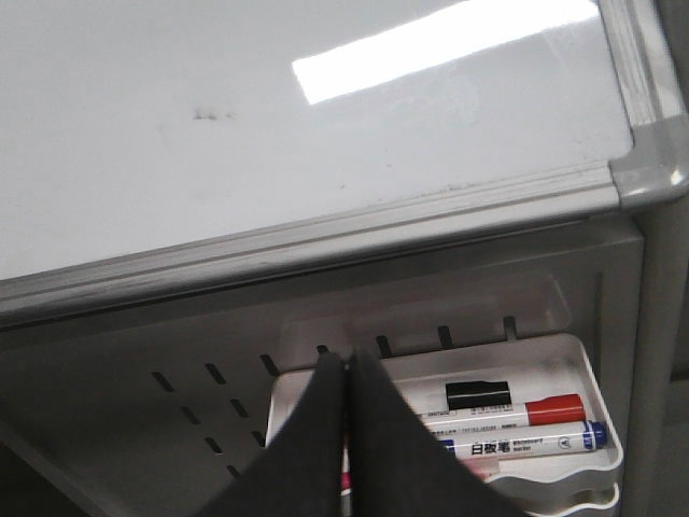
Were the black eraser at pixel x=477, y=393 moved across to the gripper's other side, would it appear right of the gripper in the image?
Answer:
no
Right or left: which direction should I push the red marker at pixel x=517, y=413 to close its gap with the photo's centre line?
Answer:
left
